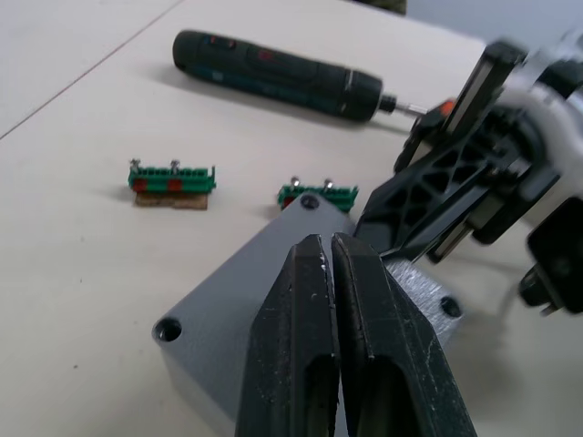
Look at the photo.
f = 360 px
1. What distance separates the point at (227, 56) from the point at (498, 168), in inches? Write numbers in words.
Nine inches
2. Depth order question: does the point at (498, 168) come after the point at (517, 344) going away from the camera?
No
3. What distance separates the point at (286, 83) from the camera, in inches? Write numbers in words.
Twelve inches
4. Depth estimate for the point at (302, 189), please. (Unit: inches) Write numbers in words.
Nine inches
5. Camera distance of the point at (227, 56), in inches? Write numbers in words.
Eleven inches
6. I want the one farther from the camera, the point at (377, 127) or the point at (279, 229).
The point at (377, 127)
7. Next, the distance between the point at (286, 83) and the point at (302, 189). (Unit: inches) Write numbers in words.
Five inches
